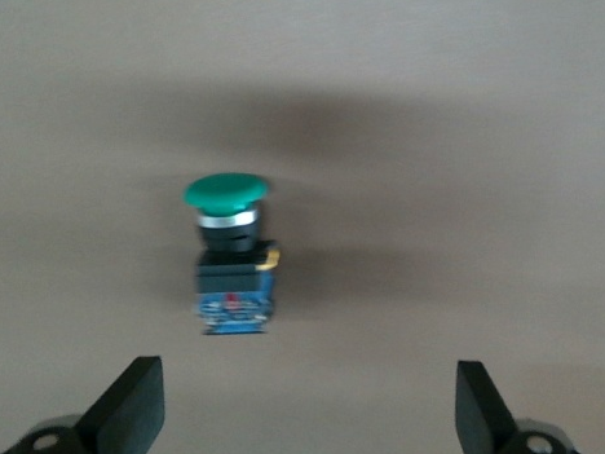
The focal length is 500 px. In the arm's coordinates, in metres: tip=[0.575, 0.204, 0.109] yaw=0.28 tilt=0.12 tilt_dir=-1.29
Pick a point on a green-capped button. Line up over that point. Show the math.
Green-capped button: pixel (219, 194)
Going straight down, the gripper lands at: (324, 252)
Offset right in the picture ≈ -0.048 m
Offset up in the picture ≈ 0.041 m
Picture right, in the arm's axes = (cos(yaw), sin(yaw)) = (cos(0.28), sin(0.28)) = (0.961, 0.276)
Picture up, in the arm's axes = (-sin(yaw), cos(yaw)) = (-0.276, 0.961)
Move = offset right × picture right + offset up × picture up = -0.048 × (0.961, 0.276) + 0.041 × (-0.276, 0.961) = (-0.057, 0.026) m
Target = tip + move = (0.575, 0.204) + (-0.057, 0.026) = (0.518, 0.230) m
Distance to move = √((-0.057)² + 0.026²) = 0.063 m
Lined up already (within 0.02 m)? 0.063 ≥ 0.02, so no
